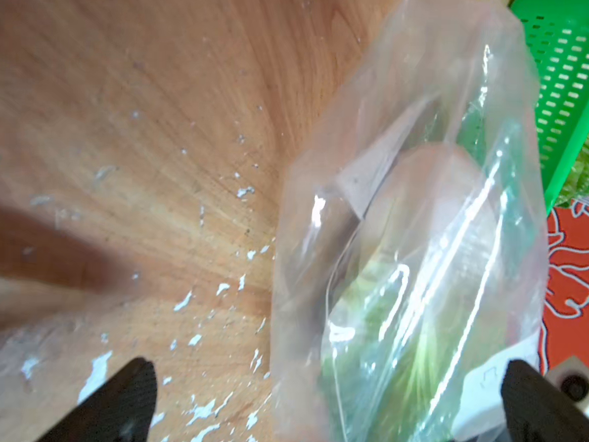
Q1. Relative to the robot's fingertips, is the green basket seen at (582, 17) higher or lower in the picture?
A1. The green basket seen at (582, 17) is higher in the picture.

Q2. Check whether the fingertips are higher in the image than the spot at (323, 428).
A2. Yes.

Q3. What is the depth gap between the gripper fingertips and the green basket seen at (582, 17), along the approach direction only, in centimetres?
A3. That'd be 23.8 centimetres.

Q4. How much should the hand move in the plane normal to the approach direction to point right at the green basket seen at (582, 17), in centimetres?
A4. You'd move 20.0 centimetres right and 7.6 centimetres up.

